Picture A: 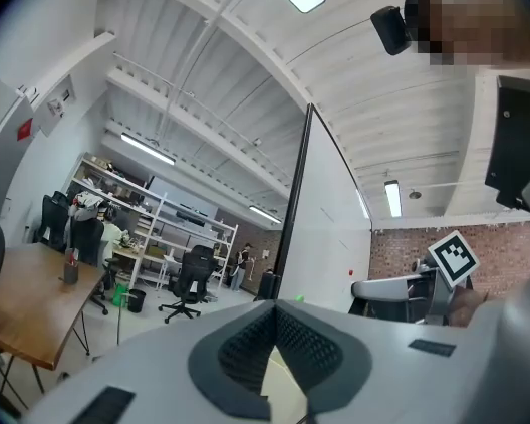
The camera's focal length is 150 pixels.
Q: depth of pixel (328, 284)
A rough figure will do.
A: ~0.6 meters
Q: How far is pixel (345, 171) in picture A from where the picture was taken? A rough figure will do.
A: ~0.9 meters
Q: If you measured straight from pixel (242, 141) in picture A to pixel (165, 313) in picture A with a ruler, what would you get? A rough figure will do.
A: ~3.9 meters
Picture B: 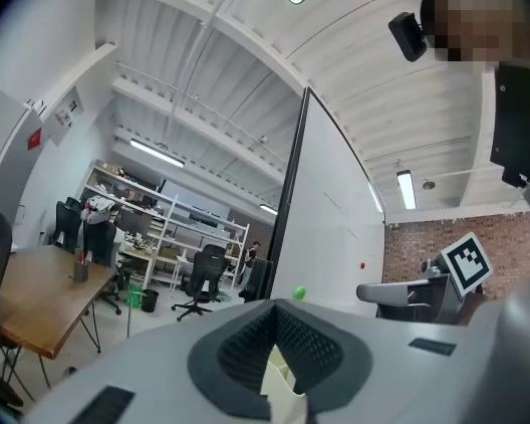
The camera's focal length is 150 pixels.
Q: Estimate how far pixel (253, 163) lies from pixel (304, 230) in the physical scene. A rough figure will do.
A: ~3.3 meters
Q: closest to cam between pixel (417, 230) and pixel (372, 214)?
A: pixel (372, 214)
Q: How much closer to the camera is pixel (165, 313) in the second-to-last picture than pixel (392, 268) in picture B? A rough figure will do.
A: 0.9 meters
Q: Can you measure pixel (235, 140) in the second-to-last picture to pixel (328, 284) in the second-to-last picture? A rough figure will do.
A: ~3.3 meters
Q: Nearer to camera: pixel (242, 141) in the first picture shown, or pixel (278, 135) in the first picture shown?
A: pixel (278, 135) in the first picture shown
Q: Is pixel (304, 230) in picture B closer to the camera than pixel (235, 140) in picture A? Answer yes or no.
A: yes
